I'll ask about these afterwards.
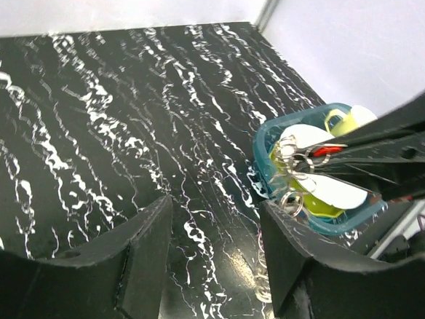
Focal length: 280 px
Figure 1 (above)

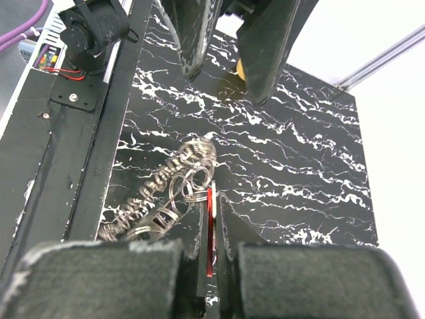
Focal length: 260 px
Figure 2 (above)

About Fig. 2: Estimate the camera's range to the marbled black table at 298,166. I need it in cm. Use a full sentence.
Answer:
Seen from the camera, the marbled black table at 298,166 lies at a depth of 65.2 cm.
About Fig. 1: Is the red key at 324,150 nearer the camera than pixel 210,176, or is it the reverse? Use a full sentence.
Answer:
Checking the red key at 324,150 against pixel 210,176, the one with less depth is the red key at 324,150.
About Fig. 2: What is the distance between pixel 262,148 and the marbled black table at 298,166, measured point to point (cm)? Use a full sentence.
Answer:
Measured in 3D, the distance from pixel 262,148 to the marbled black table at 298,166 is 11.3 cm.
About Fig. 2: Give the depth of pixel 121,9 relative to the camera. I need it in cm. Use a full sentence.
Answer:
From the lens, pixel 121,9 is about 39.1 cm away.
